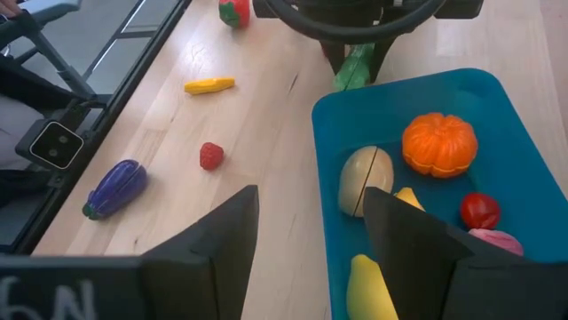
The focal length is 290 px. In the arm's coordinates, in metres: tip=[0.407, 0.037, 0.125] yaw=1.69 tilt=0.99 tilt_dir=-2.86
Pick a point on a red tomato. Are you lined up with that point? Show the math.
Red tomato: at (479, 211)
Spot straight below the gripper: (339, 284)
Error right in the picture ≈ 0.103 m
Error up in the picture ≈ 0.037 m
Picture right, in the arm's axes = (cos(yaw), sin(yaw)) = (cos(1.69), sin(1.69)) = (-0.119, 0.993)
Picture up, in the arm's axes = (-sin(yaw), cos(yaw)) = (-0.993, -0.119)
Move = error right * picture right + error up * picture up = 0.103 * (-0.119, 0.993) + 0.037 * (-0.993, -0.119) = (-0.049, 0.098) m
Target = tip + move = (0.407, 0.037) + (-0.049, 0.098) = (0.358, 0.135) m
Distance to move = sqrt((-0.049)^2 + 0.098^2) = 0.110 m
Lined up (within 0.02 m)? 0.110 >= 0.02, so no
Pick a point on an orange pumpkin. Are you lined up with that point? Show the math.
Orange pumpkin: at (439, 142)
Spot straight below the gripper: (339, 284)
Error right in the picture ≈ 0.087 m
Error up in the picture ≈ 0.083 m
Picture right, in the arm's axes = (cos(yaw), sin(yaw)) = (cos(1.69), sin(1.69)) = (-0.119, 0.993)
Picture up, in the arm's axes = (-sin(yaw), cos(yaw)) = (-0.993, -0.119)
Move = error right * picture right + error up * picture up = 0.087 * (-0.119, 0.993) + 0.083 * (-0.993, -0.119) = (-0.093, 0.077) m
Target = tip + move = (0.407, 0.037) + (-0.093, 0.077) = (0.314, 0.114) m
Distance to move = sqrt((-0.093)^2 + 0.077^2) = 0.121 m
Lined up (within 0.02 m)? 0.121 >= 0.02, so no
